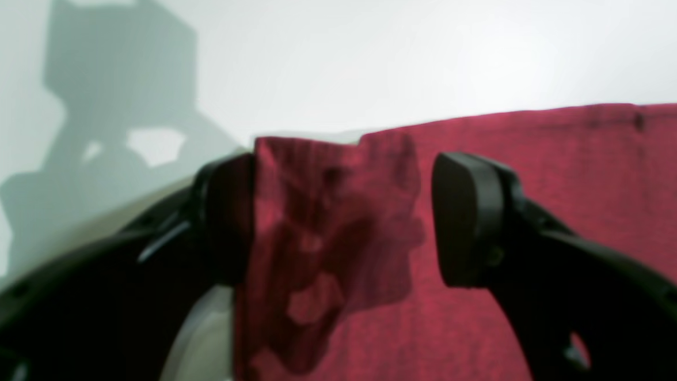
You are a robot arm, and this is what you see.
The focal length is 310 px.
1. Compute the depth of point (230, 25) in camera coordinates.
About 107 mm.
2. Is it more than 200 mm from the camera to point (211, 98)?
No.
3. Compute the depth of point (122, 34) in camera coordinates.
About 99 mm.
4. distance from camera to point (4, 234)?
About 93 mm.
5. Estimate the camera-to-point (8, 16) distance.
About 90 mm.
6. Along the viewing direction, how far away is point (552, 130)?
About 149 mm.
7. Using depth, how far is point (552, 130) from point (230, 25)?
About 149 mm.
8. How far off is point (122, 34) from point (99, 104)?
About 22 mm.
